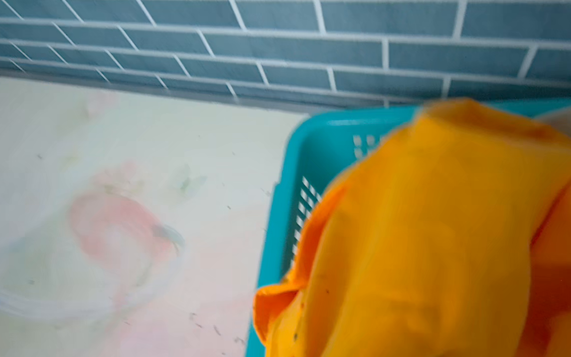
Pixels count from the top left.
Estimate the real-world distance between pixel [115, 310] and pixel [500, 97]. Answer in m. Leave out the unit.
0.446
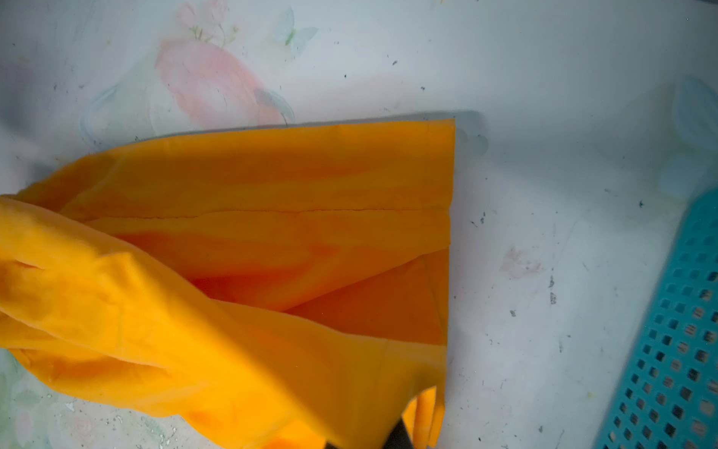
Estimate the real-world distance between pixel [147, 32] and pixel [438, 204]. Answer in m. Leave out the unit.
0.364
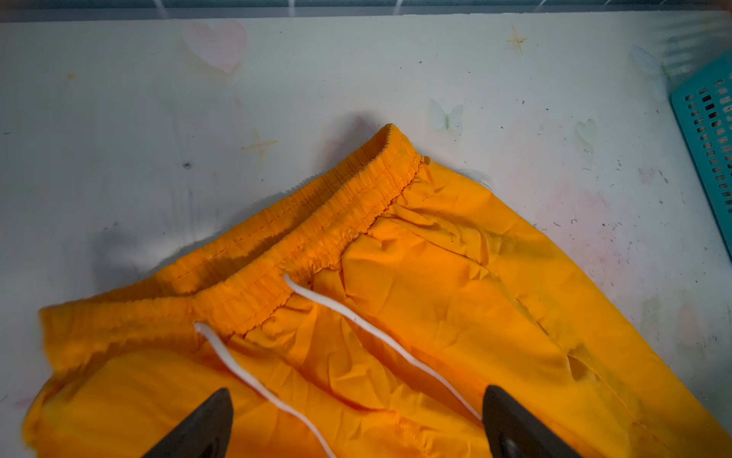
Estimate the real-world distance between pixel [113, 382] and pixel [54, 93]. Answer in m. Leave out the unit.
0.212
